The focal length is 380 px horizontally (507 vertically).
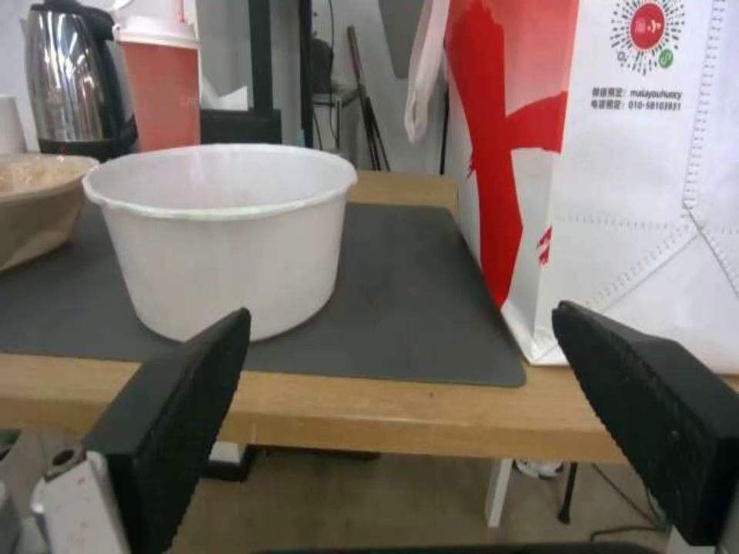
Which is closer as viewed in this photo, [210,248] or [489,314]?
[210,248]

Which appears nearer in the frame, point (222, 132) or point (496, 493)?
point (222, 132)

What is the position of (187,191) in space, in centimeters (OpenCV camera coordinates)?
(-21.3, -7.5, 42.8)

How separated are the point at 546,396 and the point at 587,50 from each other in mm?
190

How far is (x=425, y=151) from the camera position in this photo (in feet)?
10.559

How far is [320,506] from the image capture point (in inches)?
47.59

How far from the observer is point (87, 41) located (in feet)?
2.361

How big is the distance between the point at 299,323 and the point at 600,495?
54.20 inches

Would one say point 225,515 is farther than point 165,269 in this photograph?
Yes

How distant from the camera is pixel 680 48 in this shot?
251mm

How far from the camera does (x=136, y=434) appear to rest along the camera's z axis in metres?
0.068

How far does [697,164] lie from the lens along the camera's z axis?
0.865 ft

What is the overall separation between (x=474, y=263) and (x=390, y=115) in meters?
2.909

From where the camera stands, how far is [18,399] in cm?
25.5

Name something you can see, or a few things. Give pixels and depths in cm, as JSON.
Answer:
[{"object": "bag", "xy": [615, 155], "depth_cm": 26.8}, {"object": "white bowl", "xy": [223, 231], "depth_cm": 25.8}]

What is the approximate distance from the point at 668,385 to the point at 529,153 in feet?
0.773

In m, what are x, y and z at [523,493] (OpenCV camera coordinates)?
(0.519, 0.549, 1.263)

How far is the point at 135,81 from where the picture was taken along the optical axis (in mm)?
414
